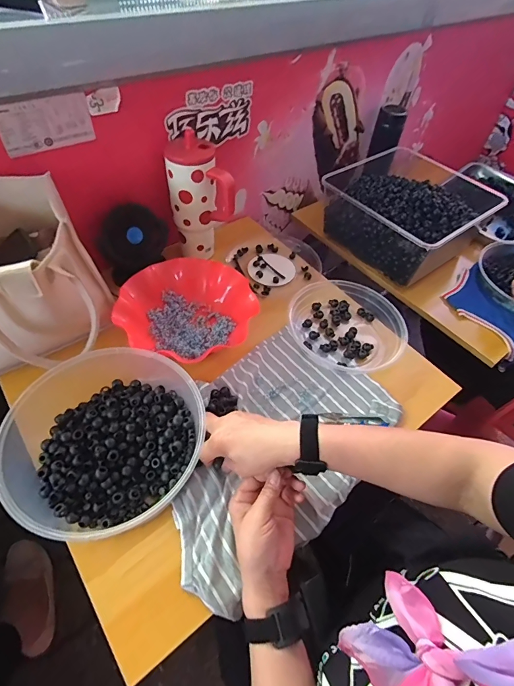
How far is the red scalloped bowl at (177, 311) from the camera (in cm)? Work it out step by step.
Edge pixels: (113, 310), (260, 310)
Actual span ≈ 25.4 cm
Apparent span = 260 - 113 = 147 px
Focal length ≈ 370 px
Distance = focal length * actual span / apparent span = 370 * 25.4 / 147 = 63.9 cm
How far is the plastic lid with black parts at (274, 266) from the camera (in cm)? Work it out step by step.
Edge pixels: (225, 260), (322, 272)
Actual span ≈ 20.5 cm
Apparent span = sqrt((322 - 225)^2 + (272 - 260)^2) = 98 px
Distance = focal length * actual span / apparent span = 370 * 20.5 / 98 = 77.4 cm
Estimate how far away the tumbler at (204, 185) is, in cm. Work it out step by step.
Edge pixels: (189, 128), (210, 258)
Actual span ≈ 24.7 cm
Apparent span = sqrt((210 - 189)^2 + (258 - 128)^2) = 132 px
Distance = focal length * actual span / apparent span = 370 * 24.7 / 132 = 69.2 cm
